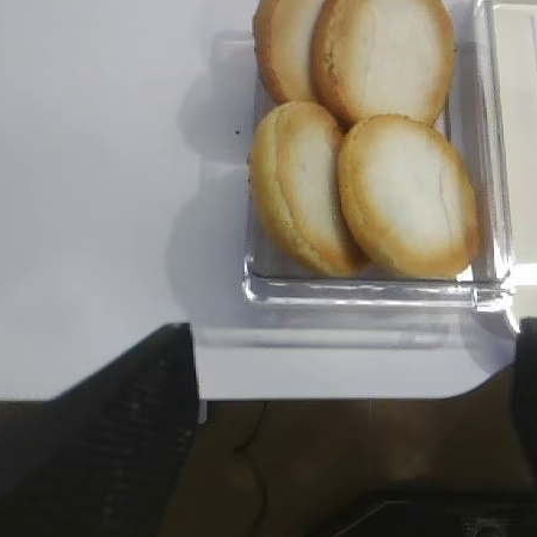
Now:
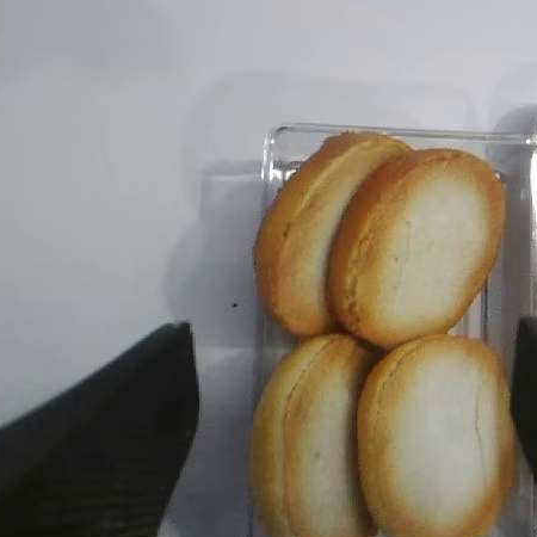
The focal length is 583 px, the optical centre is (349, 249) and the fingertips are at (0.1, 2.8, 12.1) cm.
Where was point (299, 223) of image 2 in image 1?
out of view
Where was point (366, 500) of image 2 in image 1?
[346, 206]
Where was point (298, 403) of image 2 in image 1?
[288, 122]
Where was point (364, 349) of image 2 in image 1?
[342, 128]
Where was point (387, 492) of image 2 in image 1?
[363, 199]
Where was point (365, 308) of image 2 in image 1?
[341, 73]
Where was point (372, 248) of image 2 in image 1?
[345, 22]
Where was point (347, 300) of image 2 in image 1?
[327, 62]
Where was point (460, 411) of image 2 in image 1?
[424, 174]
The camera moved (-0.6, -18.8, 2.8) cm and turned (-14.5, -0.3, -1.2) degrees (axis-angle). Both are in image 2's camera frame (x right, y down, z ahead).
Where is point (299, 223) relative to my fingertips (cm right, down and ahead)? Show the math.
Same point in image 1: out of view, so can't triangulate
Depth ~ 22.6 cm
Right of the camera = (x - centre x) * depth / focal length = (299 - 349) * 22.6 / 583 = -1.9 cm
Down from the camera = (y - centre y) * depth / focal length = (223 - 249) * 22.6 / 583 = -1.0 cm
Offset = (right, down, depth) - fingertips = (-1.9, -1.0, 22.6) - (0.1, 2.8, 12.1) = (-2.0, -3.8, 10.5) cm
Between the fingers? no
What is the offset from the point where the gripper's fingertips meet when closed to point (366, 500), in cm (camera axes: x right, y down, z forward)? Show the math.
Same point in image 1: (346, 206)
Lens distortion: small
With the camera's turn undone = (346, 206) rotated by (14.5, 0.3, 1.2) degrees = (352, 51)
Shift in y = 51 - 500 = -449 px
Pixels from centre = 51 - 249 = -198 px
Depth = (focal length * move down - pixels from centre * move ahead) / shift = (583 * (-18.8) - (-198) * 2.8) / (-449) = (-10960.4 - (-554.4)) / (-449) = -10406 / (-449) = 23.2 cm
Right of the camera = (x - centre x) * depth / focal length = (366 - 349) * 23.2 / 583 = 0.7 cm
Down from the camera = (y - centre y) * depth / focal length = (500 - 249) * 23.2 / 583 = 10.0 cm
Offset = (right, down, depth) - fingertips = (0.7, 10.0, 23.2) - (0.1, 2.8, 12.1) = (0.6, 7.2, 11.1) cm
Between the fingers? no
